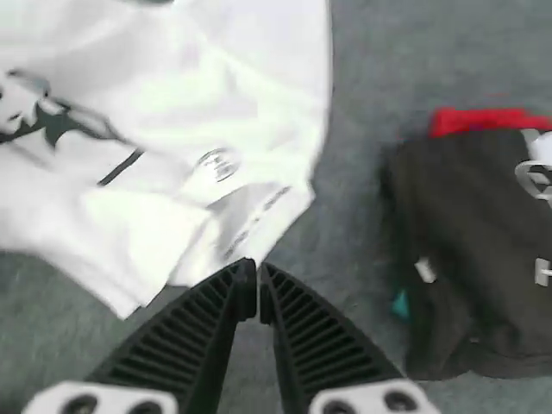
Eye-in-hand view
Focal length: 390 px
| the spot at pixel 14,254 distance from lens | 257mm. |
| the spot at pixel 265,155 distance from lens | 290mm. |
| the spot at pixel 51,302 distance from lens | 261mm. |
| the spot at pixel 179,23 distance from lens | 283mm. |
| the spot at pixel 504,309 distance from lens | 259mm. |
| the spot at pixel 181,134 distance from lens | 280mm. |
